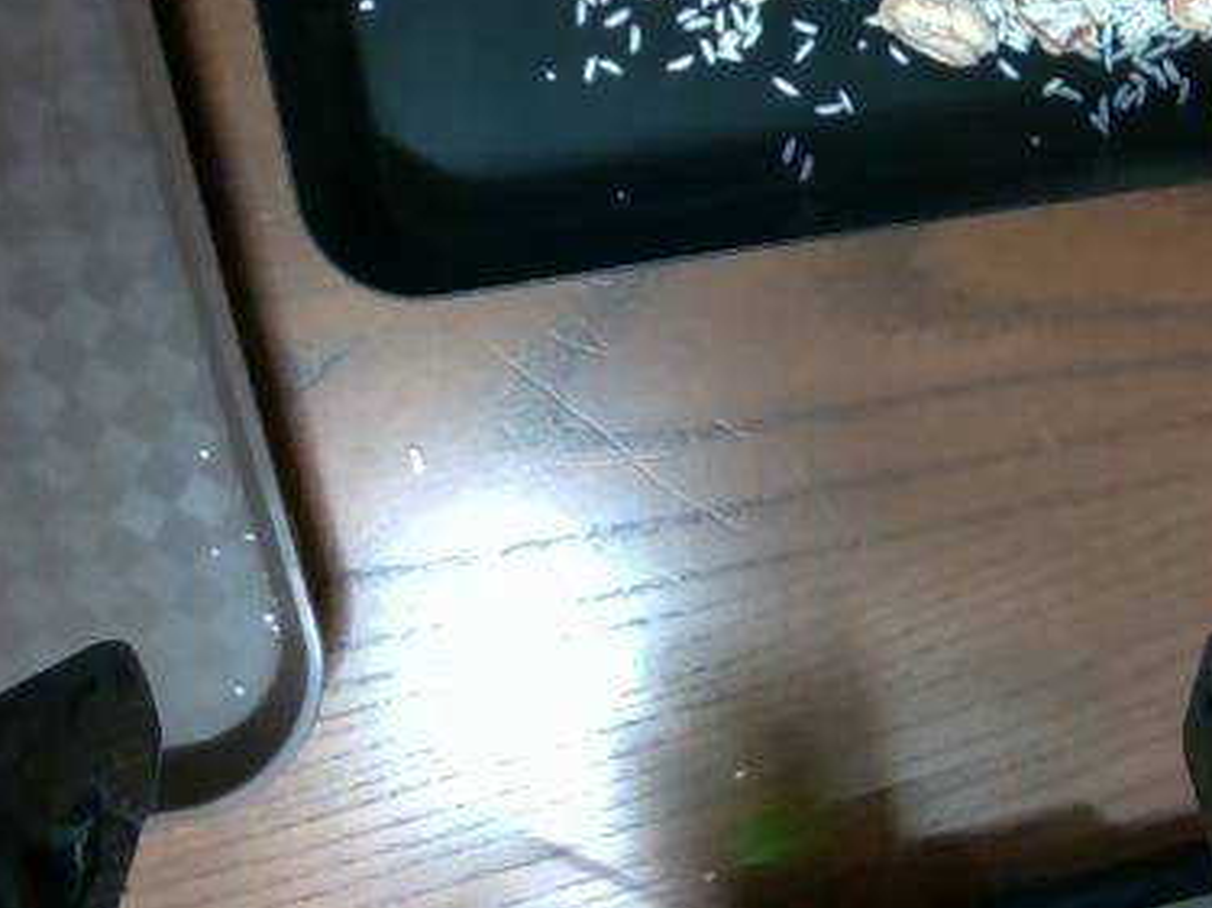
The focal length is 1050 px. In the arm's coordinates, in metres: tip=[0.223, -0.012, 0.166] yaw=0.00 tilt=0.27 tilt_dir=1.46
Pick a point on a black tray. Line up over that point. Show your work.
Black tray: at (489, 176)
Spot straight below the gripper: (631, 368)
Offset right in the picture ≈ -0.036 m
Offset up in the picture ≈ 0.050 m
Picture right, in the arm's axes = (cos(yaw), sin(yaw)) = (cos(0.00), sin(0.00)) = (1.000, 0.000)
Picture up, in the arm's axes = (-sin(yaw), cos(yaw)) = (0.000, 1.000)
Move = offset right · picture right + offset up · picture up = -0.036 · (1.000, 0.000) + 0.050 · (0.000, 1.000) = (-0.036, 0.050) m
New position = tip + move = (0.223, -0.012) + (-0.036, 0.050) = (0.187, 0.038) m
Distance to move = √((-0.036)² + 0.050²) = 0.062 m
Lined up before the move (within 0.02 m)? 0.062 ≥ 0.02, so no
